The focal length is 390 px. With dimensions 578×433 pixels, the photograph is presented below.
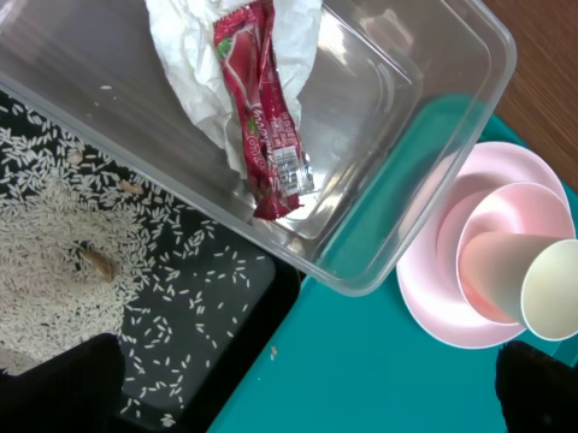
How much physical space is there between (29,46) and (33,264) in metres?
0.143

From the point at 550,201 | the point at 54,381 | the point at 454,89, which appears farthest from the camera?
the point at 550,201

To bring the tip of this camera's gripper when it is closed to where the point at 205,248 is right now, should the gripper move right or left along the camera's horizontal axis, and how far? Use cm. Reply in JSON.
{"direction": "left", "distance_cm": 6.8}

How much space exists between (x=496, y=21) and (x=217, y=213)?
19.5 cm

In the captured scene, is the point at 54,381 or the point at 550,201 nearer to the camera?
the point at 54,381

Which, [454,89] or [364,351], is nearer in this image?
[454,89]

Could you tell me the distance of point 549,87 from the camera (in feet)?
1.176

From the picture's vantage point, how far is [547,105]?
0.360m

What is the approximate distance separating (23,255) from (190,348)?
133 millimetres

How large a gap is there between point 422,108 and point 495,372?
0.272 m

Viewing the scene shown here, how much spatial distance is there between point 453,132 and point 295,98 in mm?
111

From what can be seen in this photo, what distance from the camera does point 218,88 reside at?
9.93 inches

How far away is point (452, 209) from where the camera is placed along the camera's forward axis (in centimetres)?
33.8

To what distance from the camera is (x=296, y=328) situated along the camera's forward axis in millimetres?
325

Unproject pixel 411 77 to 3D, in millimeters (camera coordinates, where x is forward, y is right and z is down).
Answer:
(313, 100, -113)

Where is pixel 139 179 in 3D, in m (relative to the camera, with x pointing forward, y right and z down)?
(0.284, -0.106, -0.026)

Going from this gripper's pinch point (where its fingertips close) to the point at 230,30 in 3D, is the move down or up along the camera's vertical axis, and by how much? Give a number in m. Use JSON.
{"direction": "up", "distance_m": 0.151}

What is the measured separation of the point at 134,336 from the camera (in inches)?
11.69

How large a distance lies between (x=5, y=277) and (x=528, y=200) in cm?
40.9

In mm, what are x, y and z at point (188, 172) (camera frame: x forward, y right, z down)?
(290, -73, -32)

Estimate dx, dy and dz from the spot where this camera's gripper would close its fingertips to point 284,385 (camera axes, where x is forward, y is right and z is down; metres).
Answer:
(0.234, -0.008, 0.109)

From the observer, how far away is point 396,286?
34.1cm

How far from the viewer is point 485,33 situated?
8.87 inches

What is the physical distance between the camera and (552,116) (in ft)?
1.190

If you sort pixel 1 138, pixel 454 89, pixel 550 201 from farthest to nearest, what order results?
1. pixel 550 201
2. pixel 454 89
3. pixel 1 138

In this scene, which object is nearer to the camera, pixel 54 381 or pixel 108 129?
pixel 54 381

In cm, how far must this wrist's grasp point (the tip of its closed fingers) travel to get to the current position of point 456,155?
17.3
